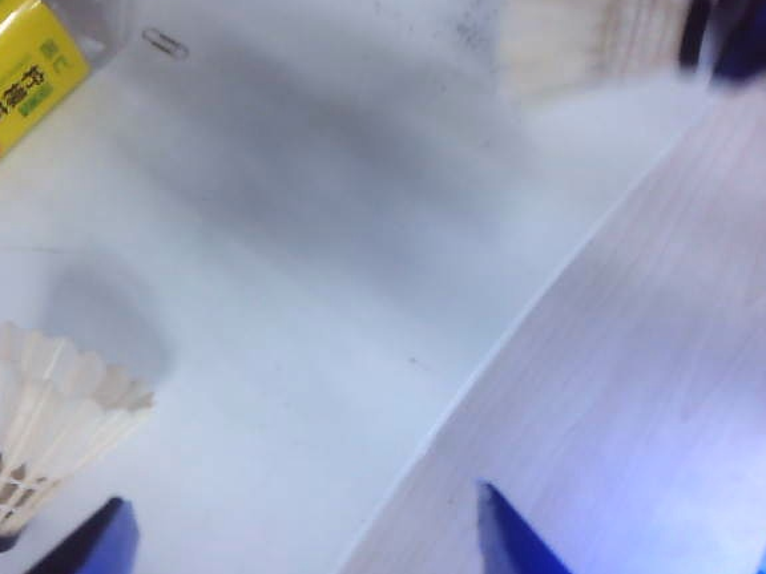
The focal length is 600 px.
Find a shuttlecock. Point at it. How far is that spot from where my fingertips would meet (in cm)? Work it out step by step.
Where the fingertips would meet: at (303, 507), depth ≈ 9.5 cm
Shuttlecock: at (583, 25), depth ≈ 22.5 cm
Ahead = object depth - fingertip depth = 22.5 - 9.5 = 13.0 cm
Right of the fingertips ≈ 9.1 cm
Down from the fingertips ≈ -12.7 cm
Total distance = √(ahead² + right² + down²) = √(13.0² + 9.1² + (-12.7)²) = 20.3 cm
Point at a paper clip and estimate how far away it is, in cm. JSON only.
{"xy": [152, 35], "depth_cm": 31.4}
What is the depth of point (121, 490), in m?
0.232
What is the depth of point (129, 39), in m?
0.312
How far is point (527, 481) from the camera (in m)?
0.289
